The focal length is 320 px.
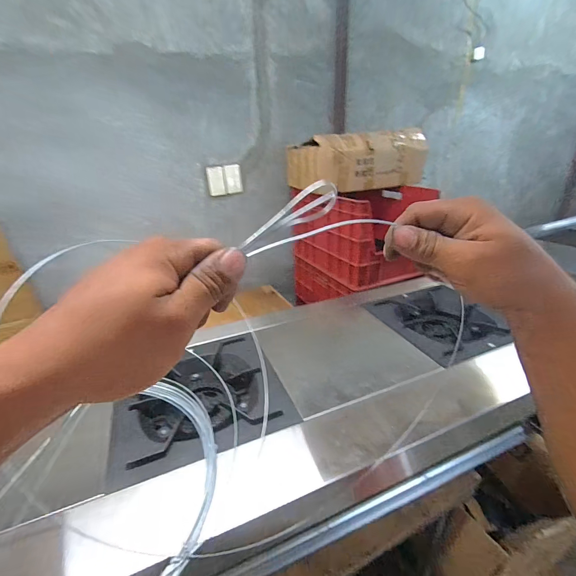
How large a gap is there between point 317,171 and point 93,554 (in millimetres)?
1159

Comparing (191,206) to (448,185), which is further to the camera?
(448,185)

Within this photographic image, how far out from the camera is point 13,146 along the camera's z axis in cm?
108.5

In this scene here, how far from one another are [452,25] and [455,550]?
208.9 centimetres

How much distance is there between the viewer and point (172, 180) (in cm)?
135.3

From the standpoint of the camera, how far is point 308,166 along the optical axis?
1.22 metres

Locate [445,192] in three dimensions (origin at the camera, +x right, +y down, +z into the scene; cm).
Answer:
(105.1, -63.5, 211.0)

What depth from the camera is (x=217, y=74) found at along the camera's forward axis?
1238 mm

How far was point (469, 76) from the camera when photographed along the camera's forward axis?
63.91 inches

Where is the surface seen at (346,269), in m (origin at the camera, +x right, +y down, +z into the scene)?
(0.230, -0.073, 1.254)

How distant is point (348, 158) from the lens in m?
1.20

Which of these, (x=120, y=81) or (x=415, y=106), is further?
(x=415, y=106)

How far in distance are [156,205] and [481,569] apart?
1584 millimetres

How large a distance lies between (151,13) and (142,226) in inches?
29.73

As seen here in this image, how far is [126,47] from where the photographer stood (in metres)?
1.11

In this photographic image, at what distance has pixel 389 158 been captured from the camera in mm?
1280

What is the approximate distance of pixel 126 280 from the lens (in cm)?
15.3

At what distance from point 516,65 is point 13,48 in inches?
91.44

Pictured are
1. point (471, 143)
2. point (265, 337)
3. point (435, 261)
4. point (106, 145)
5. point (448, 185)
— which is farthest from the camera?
point (448, 185)

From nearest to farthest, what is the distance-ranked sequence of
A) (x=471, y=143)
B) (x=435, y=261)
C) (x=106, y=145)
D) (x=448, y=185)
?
1. (x=435, y=261)
2. (x=106, y=145)
3. (x=471, y=143)
4. (x=448, y=185)

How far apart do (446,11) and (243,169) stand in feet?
4.02

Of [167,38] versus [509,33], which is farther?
[509,33]

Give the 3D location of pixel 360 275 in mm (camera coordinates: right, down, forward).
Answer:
(274, -47, 1193)
